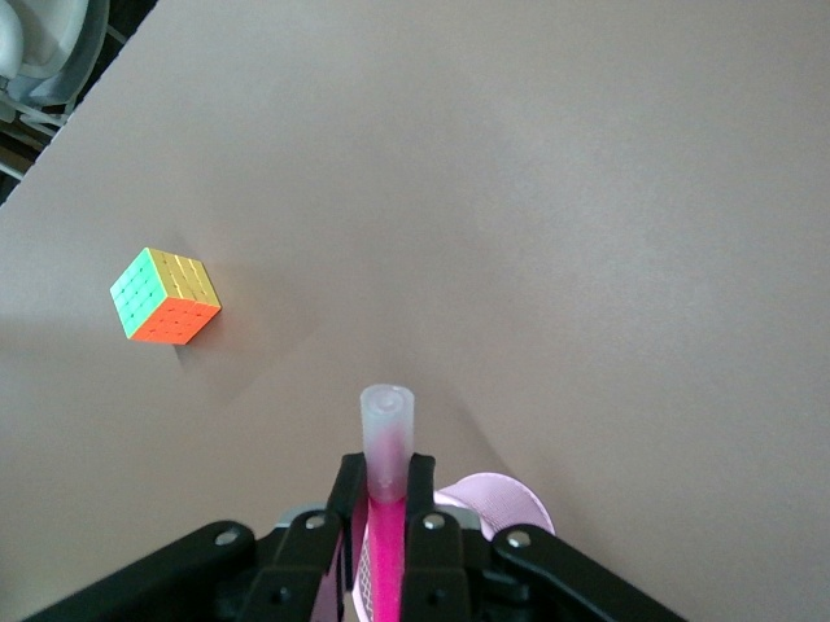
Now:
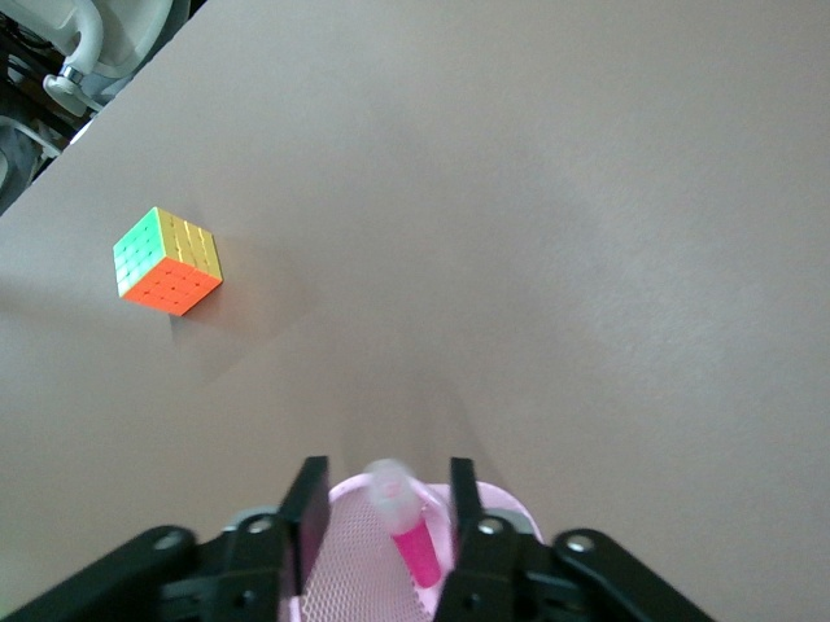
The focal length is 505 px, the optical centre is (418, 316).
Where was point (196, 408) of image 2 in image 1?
[218, 430]
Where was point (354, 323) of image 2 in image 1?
[357, 340]
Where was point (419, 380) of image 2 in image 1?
[424, 388]
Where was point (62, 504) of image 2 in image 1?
[103, 528]
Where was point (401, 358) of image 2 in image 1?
[405, 370]
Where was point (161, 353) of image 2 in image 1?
[173, 380]
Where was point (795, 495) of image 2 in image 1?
[748, 460]
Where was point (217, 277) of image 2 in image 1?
[216, 305]
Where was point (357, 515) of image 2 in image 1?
hidden
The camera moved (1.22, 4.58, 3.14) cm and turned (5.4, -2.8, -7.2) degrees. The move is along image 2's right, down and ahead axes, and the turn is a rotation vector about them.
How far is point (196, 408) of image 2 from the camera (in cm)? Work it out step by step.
Match in image 1: (218, 430)
Lens distortion: small
Corrected for the turn = (218, 430) rotated by (-5.4, 2.8, 7.2) degrees = (226, 454)
Parallax in y = 454 − 408 = 46 px
Pixels from centre = 454 − 316 = 138 px
Depth = (focal length × move down − pixels from centre × move ahead) ÷ parallax = (505 × 4.58 − 138 × 3.14) ÷ 46 = (2312.9 − 433.32) ÷ 46 = 1879.58 ÷ 46 = 40.9 cm
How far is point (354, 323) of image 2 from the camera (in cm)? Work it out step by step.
Match in image 1: (357, 340)
Lens distortion: small
Corrected for the turn = (357, 340) rotated by (-5.4, 2.8, 7.2) degrees = (376, 381)
Parallax in y = 381 − 323 = 58 px
Pixels from centre = 381 − 316 = 65 px
Depth = (focal length × move down − pixels from centre × move ahead) ÷ parallax = (505 × 4.58 − 65 × 3.14) ÷ 58 = (2312.9 − 204.1) ÷ 58 = 2108.8 ÷ 58 = 36.4 cm
